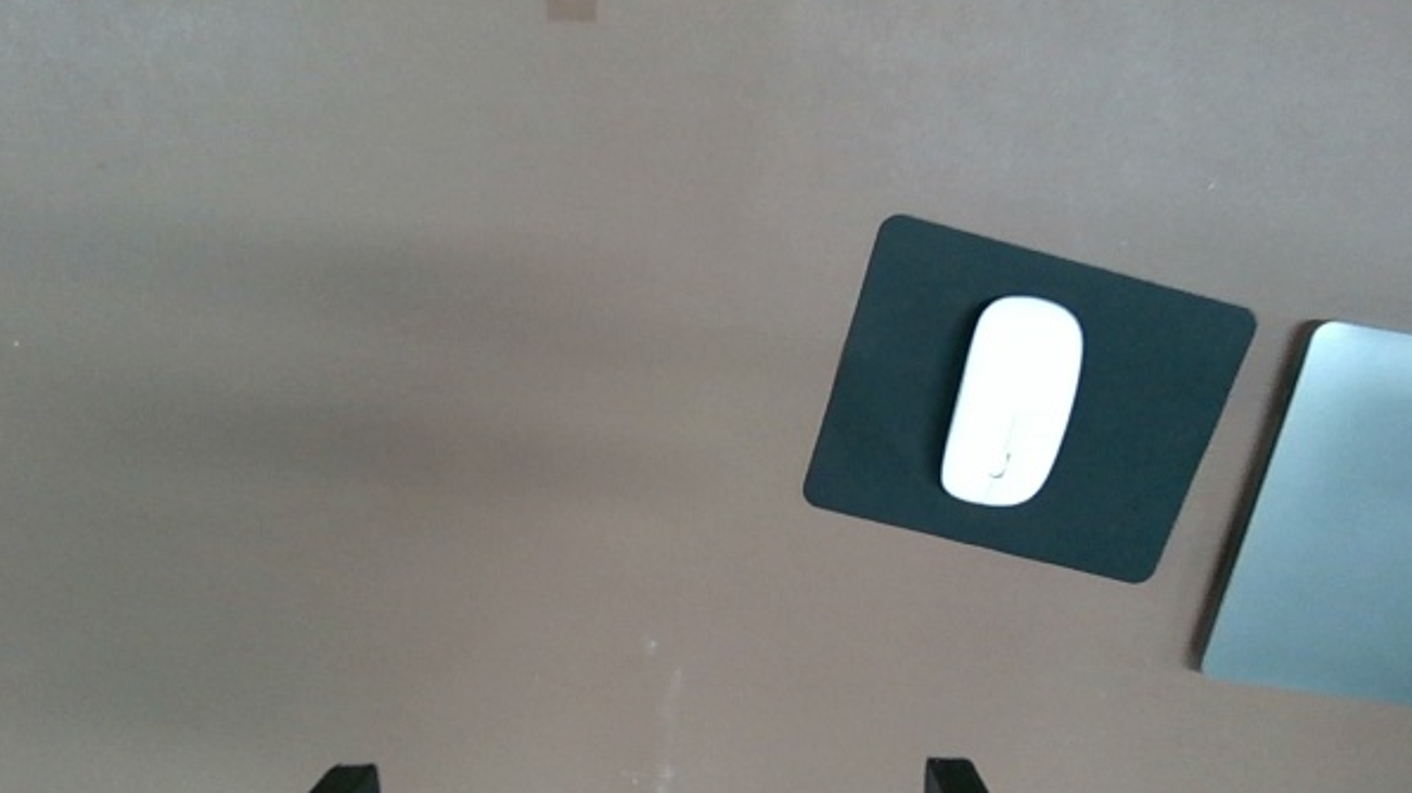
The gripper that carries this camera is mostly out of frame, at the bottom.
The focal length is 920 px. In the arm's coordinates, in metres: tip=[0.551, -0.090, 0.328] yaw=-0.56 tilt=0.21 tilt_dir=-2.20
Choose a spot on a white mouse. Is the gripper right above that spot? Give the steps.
White mouse: pixel (1022, 372)
Spot straight below the gripper: (703, 362)
Error right in the image: about 0.162 m
Error up in the image: about -0.005 m
Image right, in the arm's axes = (cos(yaw), sin(yaw)) = (cos(-0.56), sin(-0.56)) = (0.847, -0.531)
Image up, in the arm's axes = (-sin(yaw), cos(yaw)) = (0.531, 0.847)
Move = error right * image right + error up * image up = 0.162 * (0.847, -0.531) + (-0.005) * (0.531, 0.847) = (0.135, -0.090) m
Goal = tip + move = (0.551, -0.090) + (0.135, -0.090) = (0.686, -0.180) m
Distance to move = sqrt(0.135^2 + (-0.090)^2) = 0.162 m
Lined up (within 0.02 m)? 0.162 >= 0.02, so no
